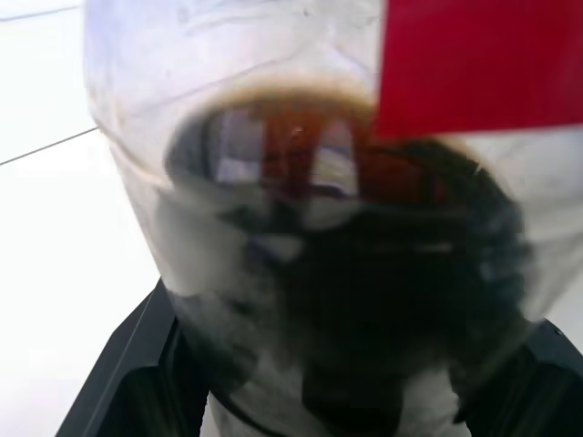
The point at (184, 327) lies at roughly 7.0 centimetres from the camera.
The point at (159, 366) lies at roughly 6.1 centimetres from the camera.
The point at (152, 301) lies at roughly 7.2 centimetres from the camera.
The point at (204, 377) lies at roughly 7.2 centimetres from the camera.
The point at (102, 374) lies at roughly 6.0 centimetres from the camera.
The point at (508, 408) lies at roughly 6.8 centimetres from the camera.
